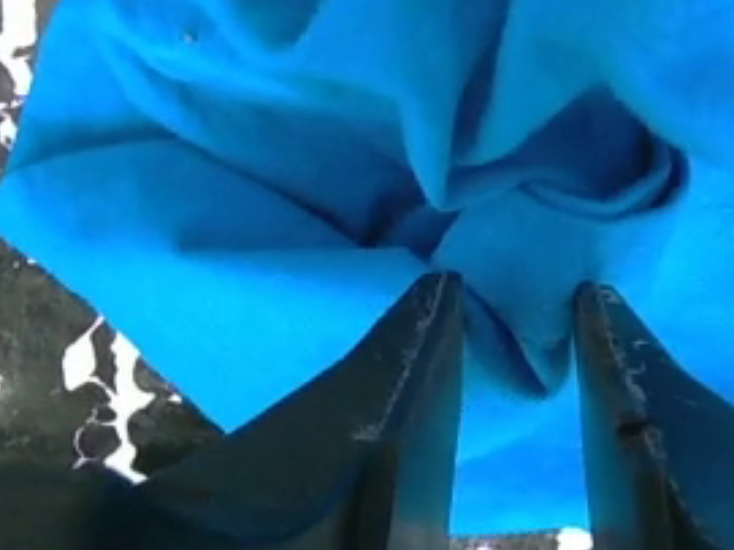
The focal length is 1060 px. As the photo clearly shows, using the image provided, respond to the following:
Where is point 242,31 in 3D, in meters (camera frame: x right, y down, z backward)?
(-0.017, -0.033, -0.146)

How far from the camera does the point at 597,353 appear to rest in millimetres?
125

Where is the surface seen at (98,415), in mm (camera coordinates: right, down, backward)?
(-57, 30, -245)

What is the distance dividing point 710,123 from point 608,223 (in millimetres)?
34

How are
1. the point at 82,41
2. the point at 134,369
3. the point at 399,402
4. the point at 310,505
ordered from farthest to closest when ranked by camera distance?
the point at 134,369 → the point at 82,41 → the point at 399,402 → the point at 310,505

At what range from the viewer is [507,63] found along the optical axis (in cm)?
12.2

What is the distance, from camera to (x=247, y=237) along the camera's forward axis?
18.2 centimetres

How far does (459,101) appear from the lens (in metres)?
0.127

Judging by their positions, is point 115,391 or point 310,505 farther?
point 115,391

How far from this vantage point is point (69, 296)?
0.736 feet

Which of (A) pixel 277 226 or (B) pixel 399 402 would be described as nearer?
(B) pixel 399 402

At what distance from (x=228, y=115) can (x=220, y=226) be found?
0.019 metres

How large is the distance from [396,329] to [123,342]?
0.118 m

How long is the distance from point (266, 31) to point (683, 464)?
87mm

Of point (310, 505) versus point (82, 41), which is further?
point (82, 41)

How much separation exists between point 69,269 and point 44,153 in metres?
0.021

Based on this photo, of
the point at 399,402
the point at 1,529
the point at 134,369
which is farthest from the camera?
the point at 134,369

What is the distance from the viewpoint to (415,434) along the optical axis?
0.330ft

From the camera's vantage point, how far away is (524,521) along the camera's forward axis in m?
0.196

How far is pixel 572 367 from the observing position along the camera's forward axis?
0.547 ft

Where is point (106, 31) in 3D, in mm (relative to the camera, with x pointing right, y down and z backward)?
(-39, -37, -163)

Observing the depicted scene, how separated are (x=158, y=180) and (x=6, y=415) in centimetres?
9.3

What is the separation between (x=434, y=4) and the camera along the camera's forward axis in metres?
0.120
